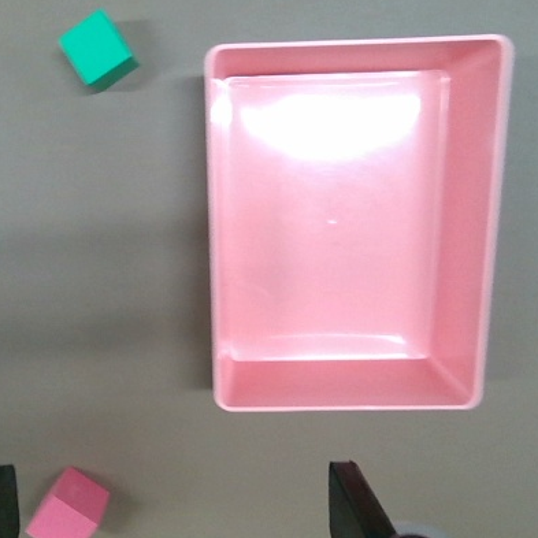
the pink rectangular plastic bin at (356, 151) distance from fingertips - 45 centimeters
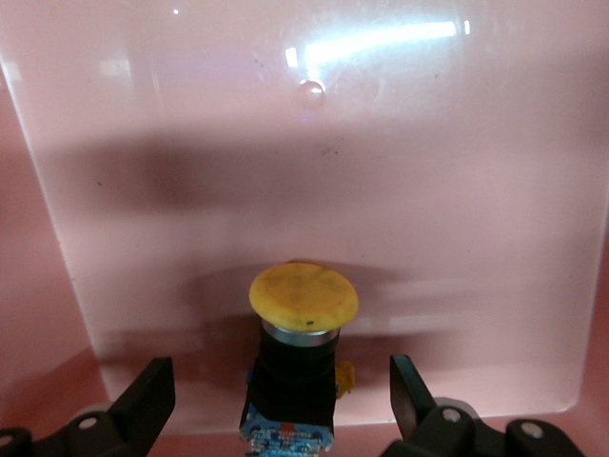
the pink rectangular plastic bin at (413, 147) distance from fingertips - 11 centimeters
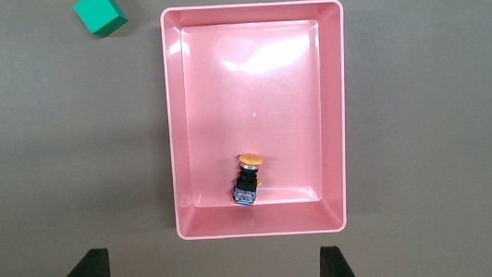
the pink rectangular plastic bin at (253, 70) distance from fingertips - 44 centimeters
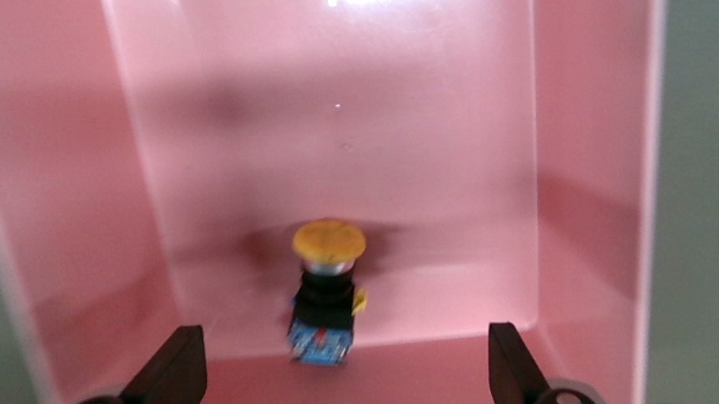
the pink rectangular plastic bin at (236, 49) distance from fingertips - 16 centimeters
